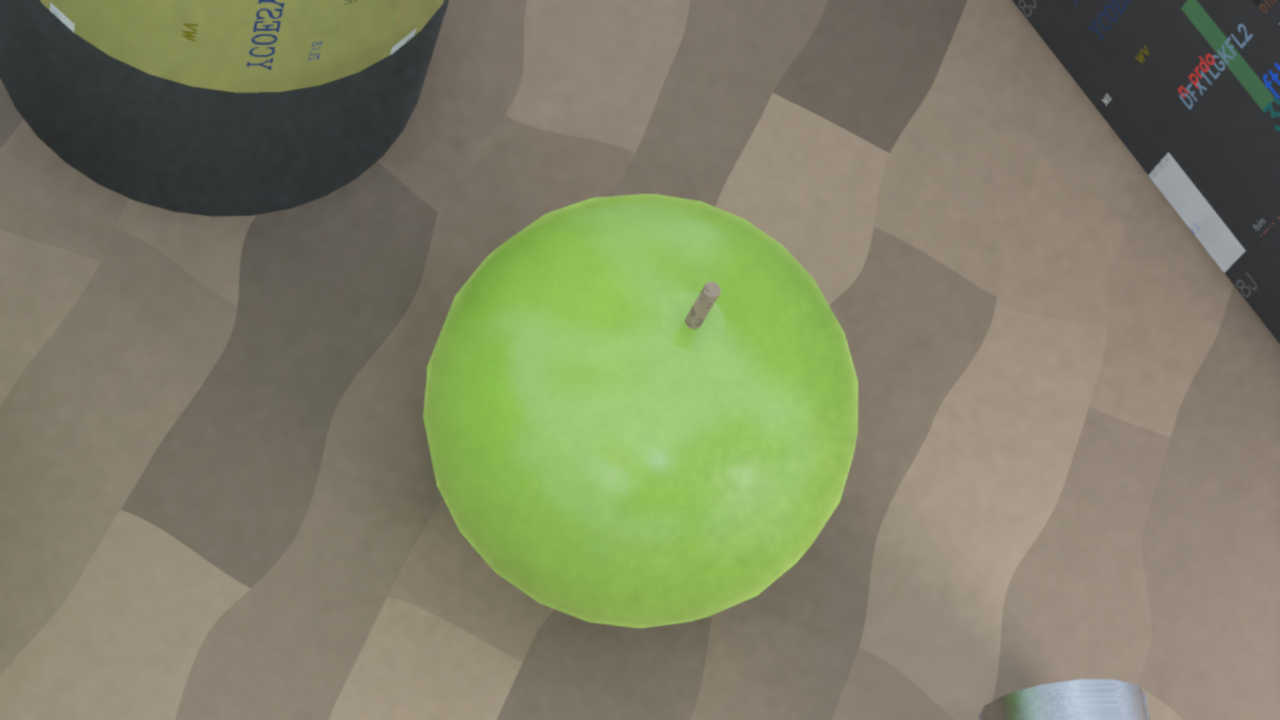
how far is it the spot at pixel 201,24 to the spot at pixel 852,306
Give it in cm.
13.3 cm

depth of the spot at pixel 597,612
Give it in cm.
35.9 cm

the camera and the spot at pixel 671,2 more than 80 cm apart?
no

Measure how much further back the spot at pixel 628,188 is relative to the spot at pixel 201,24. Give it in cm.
7.4 cm

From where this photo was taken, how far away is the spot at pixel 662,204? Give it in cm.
36.2 cm

